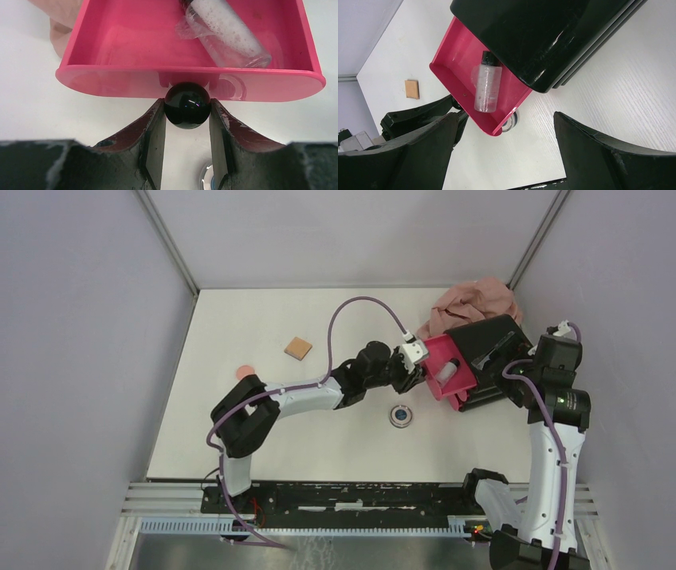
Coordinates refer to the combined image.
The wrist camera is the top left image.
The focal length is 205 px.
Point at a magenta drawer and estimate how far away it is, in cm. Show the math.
Location: (129, 81)
Endpoints: (72, 32), (310, 32)
Size in pixels = 310 - 72 = 238 px
Physical size ~ 16.9 cm
Depth = focal length * physical size / size in pixels = 205 * 16.9 / 238 = 14.6 cm
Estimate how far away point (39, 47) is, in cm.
34.3
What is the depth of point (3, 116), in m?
0.295
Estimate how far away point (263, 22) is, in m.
0.180
